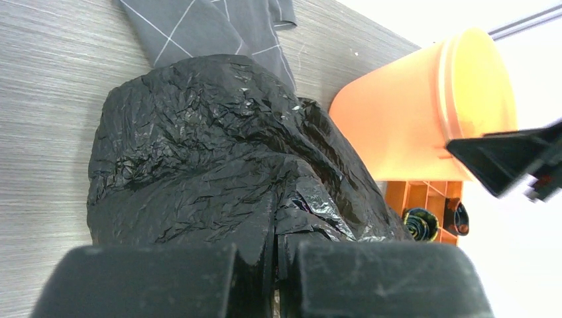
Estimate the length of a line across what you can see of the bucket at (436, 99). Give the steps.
Actual size: about 20.7 cm
Edges: (402, 57), (458, 180)
Apparent size = sqrt((458 - 402)^2 + (180 - 57)^2) = 135 px
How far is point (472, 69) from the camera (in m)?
0.454
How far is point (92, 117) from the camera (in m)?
0.343
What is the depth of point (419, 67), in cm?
40.7
